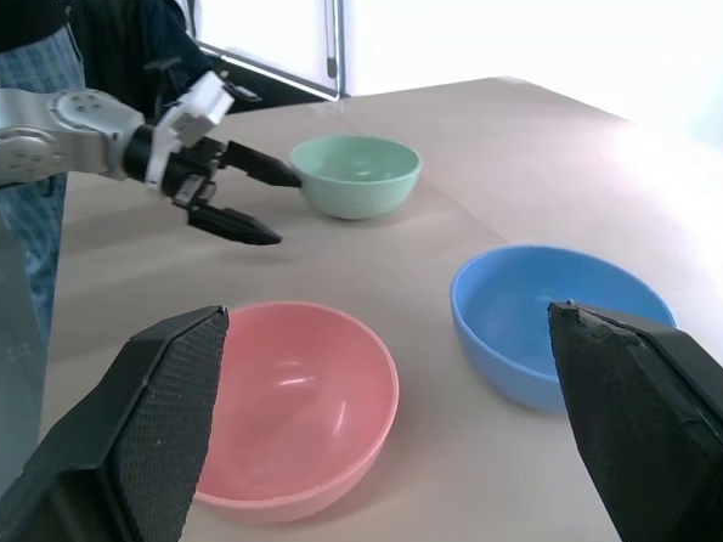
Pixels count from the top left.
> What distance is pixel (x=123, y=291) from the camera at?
38.3 centimetres
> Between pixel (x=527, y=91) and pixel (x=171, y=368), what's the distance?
90.9 centimetres
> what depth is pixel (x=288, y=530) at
24.0 centimetres
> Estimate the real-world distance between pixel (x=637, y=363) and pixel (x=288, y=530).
21.9 centimetres
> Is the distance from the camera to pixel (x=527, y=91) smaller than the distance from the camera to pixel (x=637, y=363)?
No
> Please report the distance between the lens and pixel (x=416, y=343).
34.4 centimetres
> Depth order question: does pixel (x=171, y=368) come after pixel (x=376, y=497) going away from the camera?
No
